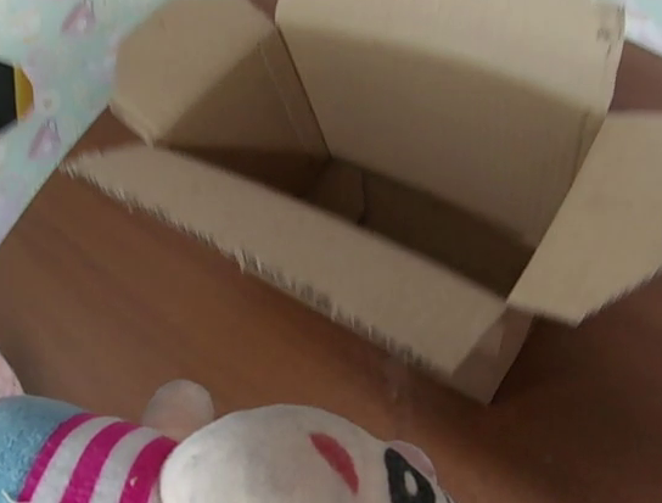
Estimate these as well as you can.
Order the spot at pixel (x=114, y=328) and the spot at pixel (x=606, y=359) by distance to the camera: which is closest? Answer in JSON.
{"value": "spot at pixel (x=606, y=359)"}
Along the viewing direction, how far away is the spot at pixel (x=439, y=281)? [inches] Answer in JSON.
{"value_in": 7.8}
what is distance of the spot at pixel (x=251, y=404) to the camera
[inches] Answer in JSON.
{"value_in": 14.8}
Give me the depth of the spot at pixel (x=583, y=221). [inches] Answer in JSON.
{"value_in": 7.6}
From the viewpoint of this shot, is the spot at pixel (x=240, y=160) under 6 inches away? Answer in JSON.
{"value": false}
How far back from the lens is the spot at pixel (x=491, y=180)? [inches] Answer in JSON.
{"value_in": 13.8}
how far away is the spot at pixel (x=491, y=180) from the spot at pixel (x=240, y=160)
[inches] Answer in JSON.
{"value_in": 7.1}
